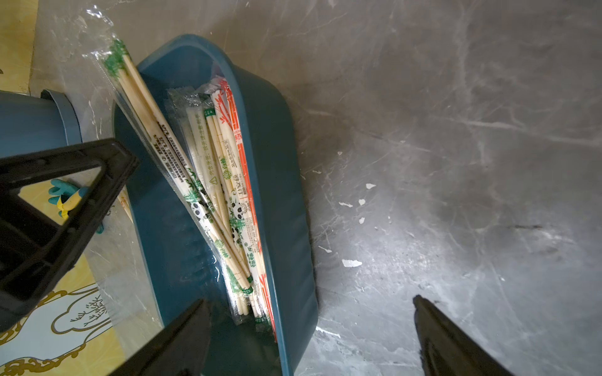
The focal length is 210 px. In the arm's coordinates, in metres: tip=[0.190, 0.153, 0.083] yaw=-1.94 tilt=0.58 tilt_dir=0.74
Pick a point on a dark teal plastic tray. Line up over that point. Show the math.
Dark teal plastic tray: pixel (174, 235)
Spot straight below the gripper: (357, 239)
Gap right in the picture ≈ -0.172 m
Gap up in the picture ≈ -0.019 m
Picture right, in the arm's axes = (cos(yaw), sin(yaw)) = (cos(-1.94), sin(-1.94)) = (-0.361, -0.933)
Picture up, in the arm's axes = (-sin(yaw), cos(yaw)) = (0.933, -0.361)
Move = gap right × picture right + gap up × picture up = -0.172 × (-0.361, -0.933) + (-0.019) × (0.933, -0.361) = (0.044, 0.167) m
Goal = tip + move = (0.190, 0.153) + (0.044, 0.167) = (0.234, 0.320) m
Length of the move = √(0.044² + 0.167²) = 0.173 m
Lined up already (within 0.02 m)? 0.173 ≥ 0.02, so no
